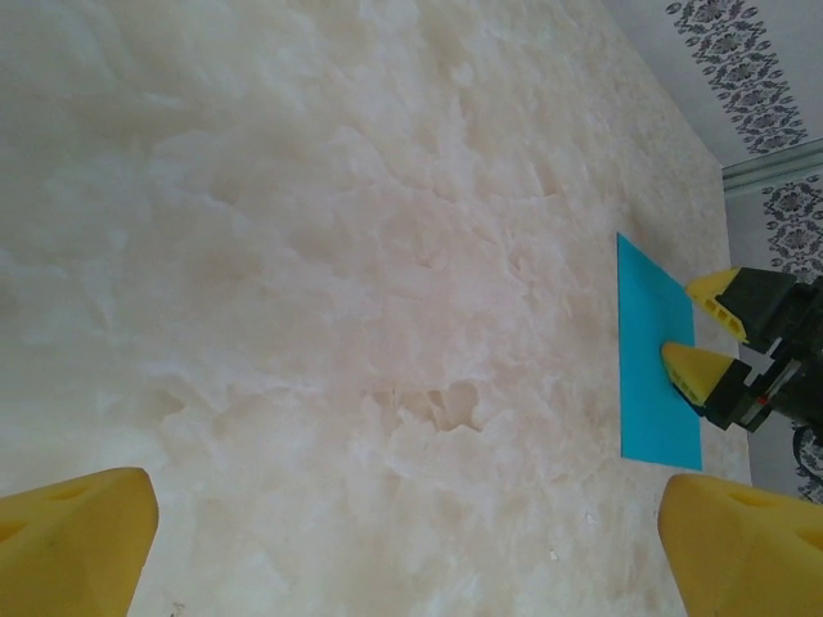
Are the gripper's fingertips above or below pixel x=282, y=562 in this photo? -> In the photo, the gripper's fingertips are above pixel x=282, y=562.
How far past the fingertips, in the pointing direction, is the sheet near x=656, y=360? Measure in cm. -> About 33.8 cm, forward only.
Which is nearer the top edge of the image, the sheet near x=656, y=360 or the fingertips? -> The sheet near x=656, y=360 is nearer the top of the image than the fingertips.
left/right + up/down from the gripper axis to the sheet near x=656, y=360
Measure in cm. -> The gripper should go 23.5 cm to the right and 17.6 cm down.
